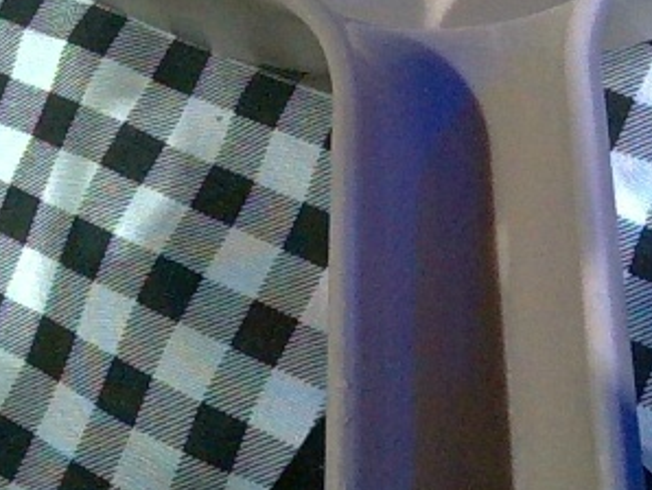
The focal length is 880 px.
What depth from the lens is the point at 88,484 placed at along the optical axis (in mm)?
172

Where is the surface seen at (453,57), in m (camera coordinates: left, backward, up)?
(-0.017, -0.116, 0.025)

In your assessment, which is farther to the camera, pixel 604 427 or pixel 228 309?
pixel 228 309

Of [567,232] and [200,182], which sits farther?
[200,182]

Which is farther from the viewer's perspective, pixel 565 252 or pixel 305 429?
pixel 305 429

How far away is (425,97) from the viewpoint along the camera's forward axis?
11.1cm

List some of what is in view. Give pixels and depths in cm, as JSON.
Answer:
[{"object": "dustpan", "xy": [469, 440], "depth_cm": 9.2}]

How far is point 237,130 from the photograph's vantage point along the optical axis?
17.5 centimetres

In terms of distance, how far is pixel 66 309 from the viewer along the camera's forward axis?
180 millimetres

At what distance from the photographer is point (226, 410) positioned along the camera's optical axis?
0.545ft

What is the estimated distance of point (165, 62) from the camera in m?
0.183

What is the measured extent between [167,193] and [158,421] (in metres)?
0.045

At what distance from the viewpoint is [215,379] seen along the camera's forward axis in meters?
0.168

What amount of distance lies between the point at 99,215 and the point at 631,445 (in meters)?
0.130

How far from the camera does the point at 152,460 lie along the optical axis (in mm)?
169

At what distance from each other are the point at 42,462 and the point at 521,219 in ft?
0.394

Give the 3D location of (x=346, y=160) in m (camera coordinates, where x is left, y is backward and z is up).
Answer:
(-0.002, -0.091, 0.009)
